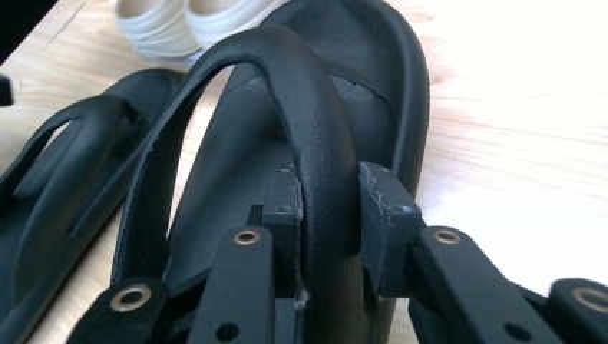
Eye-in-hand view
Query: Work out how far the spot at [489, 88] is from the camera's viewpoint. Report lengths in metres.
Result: ~0.207m
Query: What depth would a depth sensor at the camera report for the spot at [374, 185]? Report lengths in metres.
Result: ~0.084m
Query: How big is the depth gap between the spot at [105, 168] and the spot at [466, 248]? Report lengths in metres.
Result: ~0.182m
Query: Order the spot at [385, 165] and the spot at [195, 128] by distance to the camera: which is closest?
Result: The spot at [385, 165]
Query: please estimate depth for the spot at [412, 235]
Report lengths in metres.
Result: ~0.073m
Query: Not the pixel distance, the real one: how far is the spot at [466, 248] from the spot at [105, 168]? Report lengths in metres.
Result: ~0.266m
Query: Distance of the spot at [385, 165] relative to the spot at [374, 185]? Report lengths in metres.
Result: ~0.049m
